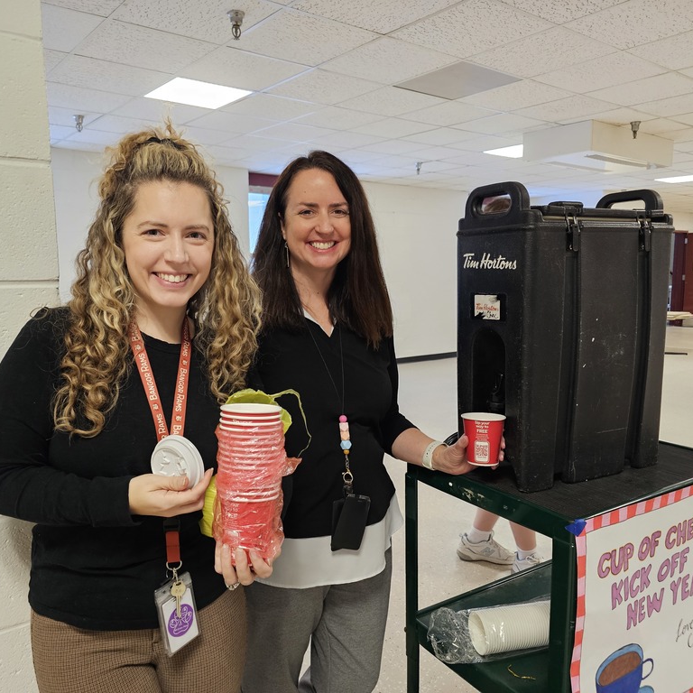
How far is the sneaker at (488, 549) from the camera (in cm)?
291.6
